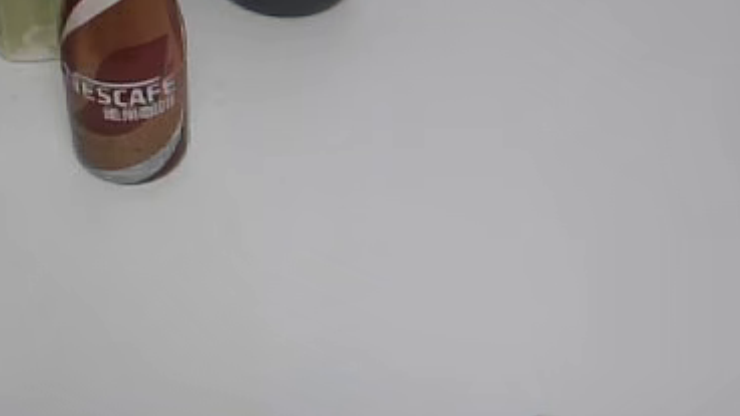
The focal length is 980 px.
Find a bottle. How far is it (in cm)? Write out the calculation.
Position in the image: (123, 23)
Endpoints: (62, 20), (179, 16)
Size in the image = sqrt((179 - 62)^2 + (20 - 16)^2) = 117 px
Real size: about 4.9 cm
Depth = focal length * real size / size in the image = 980 * 4.9 / 117 = 41.0 cm
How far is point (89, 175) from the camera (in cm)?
47.8
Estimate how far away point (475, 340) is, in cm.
42.9
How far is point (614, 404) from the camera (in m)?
0.412
